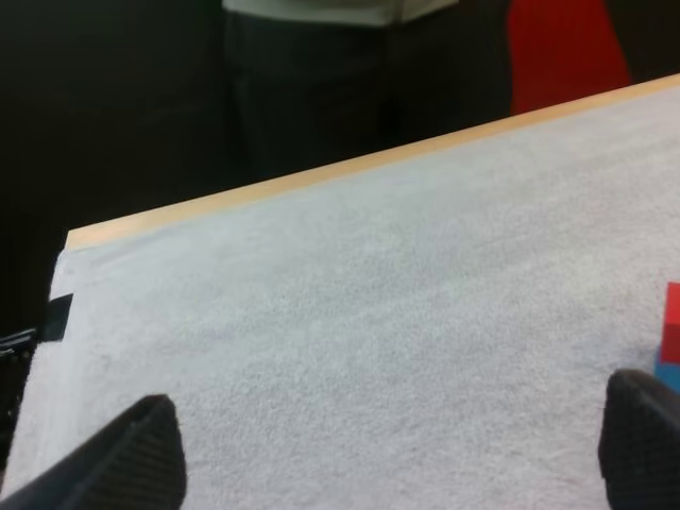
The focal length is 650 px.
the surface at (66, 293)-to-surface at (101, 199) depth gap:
46 cm
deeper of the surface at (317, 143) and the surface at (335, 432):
the surface at (317, 143)
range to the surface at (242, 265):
54 cm
